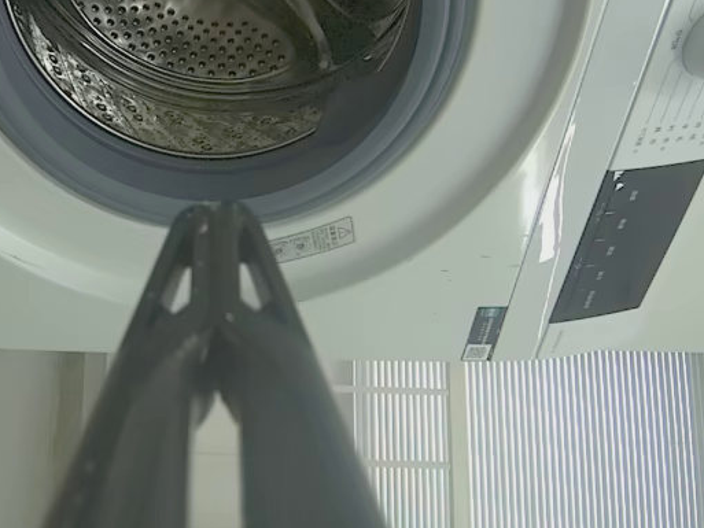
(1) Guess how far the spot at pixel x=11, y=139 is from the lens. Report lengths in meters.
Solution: 0.458 m
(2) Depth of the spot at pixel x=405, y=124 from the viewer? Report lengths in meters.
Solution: 0.483 m
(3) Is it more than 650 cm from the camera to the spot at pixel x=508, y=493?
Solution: no
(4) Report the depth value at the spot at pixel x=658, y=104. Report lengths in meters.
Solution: 0.490 m
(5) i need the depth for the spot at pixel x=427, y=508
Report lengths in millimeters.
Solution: 2482 mm
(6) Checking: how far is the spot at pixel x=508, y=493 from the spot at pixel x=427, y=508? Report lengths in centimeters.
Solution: 32.7 cm
